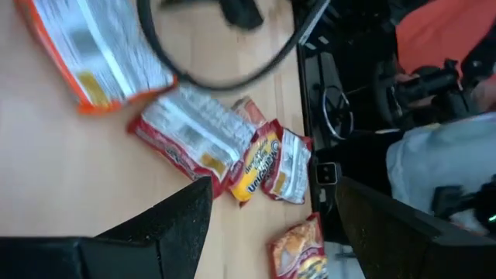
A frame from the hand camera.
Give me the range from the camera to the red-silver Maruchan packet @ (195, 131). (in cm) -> About 30.5 cm from the camera.
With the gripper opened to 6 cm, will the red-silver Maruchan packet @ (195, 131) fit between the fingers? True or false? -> false
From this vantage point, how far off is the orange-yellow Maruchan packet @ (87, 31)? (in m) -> It's 0.241 m away.
